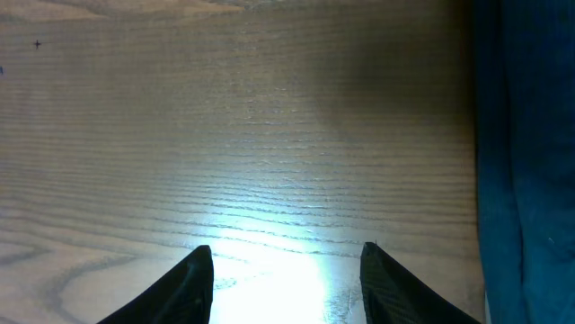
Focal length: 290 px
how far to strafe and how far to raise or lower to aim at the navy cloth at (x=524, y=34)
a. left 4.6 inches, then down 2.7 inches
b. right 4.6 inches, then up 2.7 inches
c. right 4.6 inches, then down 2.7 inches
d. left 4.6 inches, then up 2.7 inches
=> b.
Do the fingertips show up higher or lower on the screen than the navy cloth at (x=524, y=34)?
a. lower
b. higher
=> a.
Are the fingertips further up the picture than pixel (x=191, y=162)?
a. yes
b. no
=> b.
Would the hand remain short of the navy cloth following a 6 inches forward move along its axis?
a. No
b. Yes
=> a.
